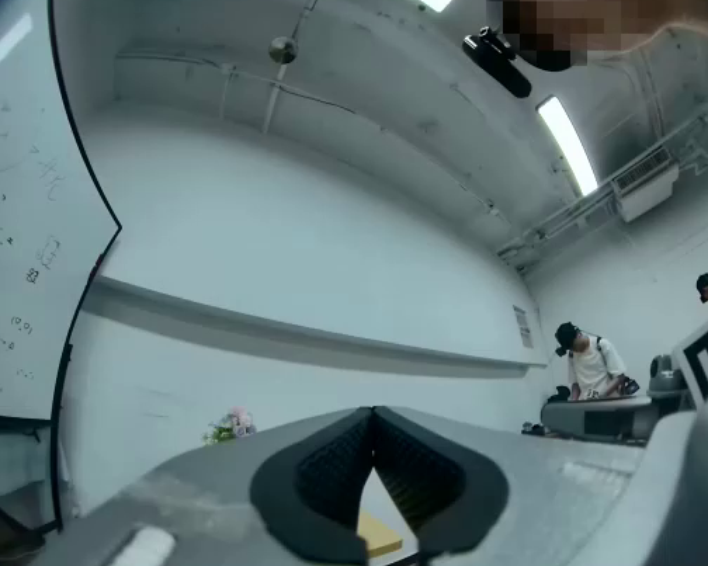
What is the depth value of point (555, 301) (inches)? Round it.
89 in
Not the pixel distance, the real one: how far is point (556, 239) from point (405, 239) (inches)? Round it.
95 in
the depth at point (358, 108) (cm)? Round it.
151 cm
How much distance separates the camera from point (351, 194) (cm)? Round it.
161 cm
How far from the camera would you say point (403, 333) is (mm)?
1214 mm
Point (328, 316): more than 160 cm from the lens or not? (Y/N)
N
